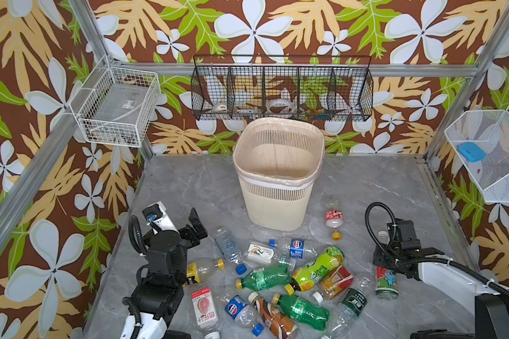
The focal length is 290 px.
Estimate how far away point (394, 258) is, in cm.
67.7
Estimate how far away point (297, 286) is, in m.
0.837
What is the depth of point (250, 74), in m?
0.939
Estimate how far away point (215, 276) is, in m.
0.905
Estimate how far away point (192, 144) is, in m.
1.225
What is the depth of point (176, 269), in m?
0.582
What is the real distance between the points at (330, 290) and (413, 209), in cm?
47.2
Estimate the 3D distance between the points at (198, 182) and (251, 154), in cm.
29.5
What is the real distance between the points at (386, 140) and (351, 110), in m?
0.232
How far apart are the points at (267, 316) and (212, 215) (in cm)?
41.8
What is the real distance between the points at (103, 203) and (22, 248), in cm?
32.3
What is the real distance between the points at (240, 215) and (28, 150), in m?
0.608
